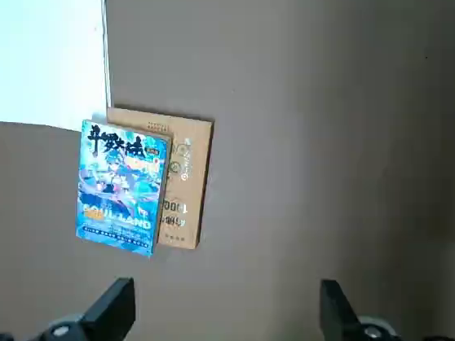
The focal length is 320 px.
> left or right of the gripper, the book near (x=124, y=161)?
Left.
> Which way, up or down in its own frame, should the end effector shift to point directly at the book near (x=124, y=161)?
Up.
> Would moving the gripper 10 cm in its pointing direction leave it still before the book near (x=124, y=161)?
Yep.
